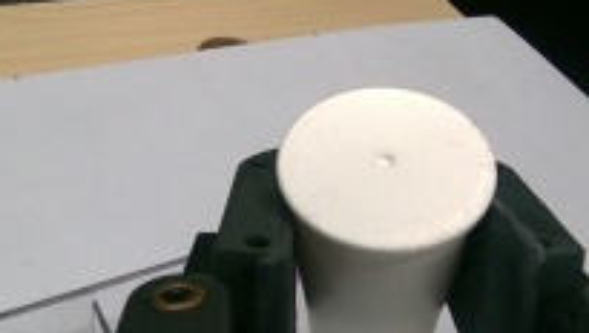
The white tube at (383, 271) is how far from the spot at (521, 167)? Round it. -> 14 inches
the spot at (521, 167) vs the white tube at (383, 271), which is further away -> the spot at (521, 167)
Between the spot at (340, 185) and the spot at (4, 285), which is nearer the lens? -> the spot at (340, 185)
I want to know how far the spot at (346, 176) is from the camera. Round it. -> 4 inches
Depth of the spot at (81, 199) from the viewer? Round it. -> 12 inches
Need depth of the spot at (512, 297) from the camera. Round it. -> 3 inches
the depth at the spot at (423, 317)? Round it. -> 4 inches
